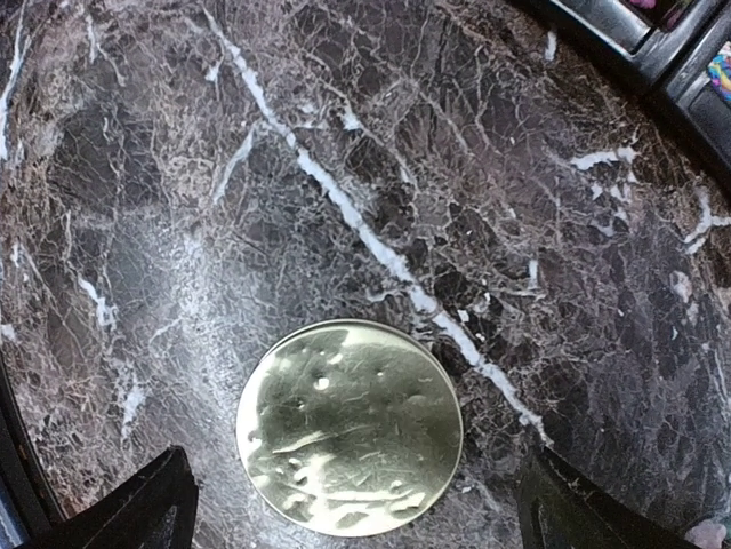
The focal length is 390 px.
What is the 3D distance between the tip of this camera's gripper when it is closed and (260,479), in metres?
0.054

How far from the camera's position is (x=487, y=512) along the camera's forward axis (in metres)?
0.134

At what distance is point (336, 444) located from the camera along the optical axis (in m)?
0.129

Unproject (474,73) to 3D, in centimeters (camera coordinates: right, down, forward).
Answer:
(5.3, -8.9, 15.2)

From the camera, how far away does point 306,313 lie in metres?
0.145

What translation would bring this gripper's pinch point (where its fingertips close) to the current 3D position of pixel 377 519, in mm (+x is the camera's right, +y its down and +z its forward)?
(8, 38, 32)

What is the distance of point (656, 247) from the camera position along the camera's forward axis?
14.0cm

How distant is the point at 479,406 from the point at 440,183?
0.286 ft

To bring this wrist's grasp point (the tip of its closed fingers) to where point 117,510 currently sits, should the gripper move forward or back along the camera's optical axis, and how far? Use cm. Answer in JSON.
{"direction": "back", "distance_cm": 3.4}

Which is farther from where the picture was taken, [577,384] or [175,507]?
[577,384]

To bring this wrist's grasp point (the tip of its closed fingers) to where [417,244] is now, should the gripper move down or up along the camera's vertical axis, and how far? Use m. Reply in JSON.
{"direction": "up", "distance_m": 0.064}

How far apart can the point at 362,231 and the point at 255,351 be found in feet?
0.201

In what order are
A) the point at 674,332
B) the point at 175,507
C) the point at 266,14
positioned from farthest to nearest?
the point at 266,14, the point at 674,332, the point at 175,507

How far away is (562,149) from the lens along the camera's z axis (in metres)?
0.147

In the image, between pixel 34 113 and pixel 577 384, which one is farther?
pixel 34 113

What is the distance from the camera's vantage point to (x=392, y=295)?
0.474 feet

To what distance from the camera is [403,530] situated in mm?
135

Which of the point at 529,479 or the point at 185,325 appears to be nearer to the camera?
the point at 529,479

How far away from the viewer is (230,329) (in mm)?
146

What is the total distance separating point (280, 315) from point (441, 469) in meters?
0.083

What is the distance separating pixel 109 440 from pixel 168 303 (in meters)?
0.073

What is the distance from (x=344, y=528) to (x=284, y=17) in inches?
8.78

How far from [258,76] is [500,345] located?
0.501 ft

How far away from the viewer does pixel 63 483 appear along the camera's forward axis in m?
0.142

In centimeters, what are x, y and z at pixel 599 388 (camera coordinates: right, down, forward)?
(10.2, 4.7, 13.7)

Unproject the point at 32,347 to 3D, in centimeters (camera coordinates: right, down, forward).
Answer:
(-16.3, 3.6, 15.0)

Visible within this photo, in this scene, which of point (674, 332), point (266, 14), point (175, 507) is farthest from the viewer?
point (266, 14)
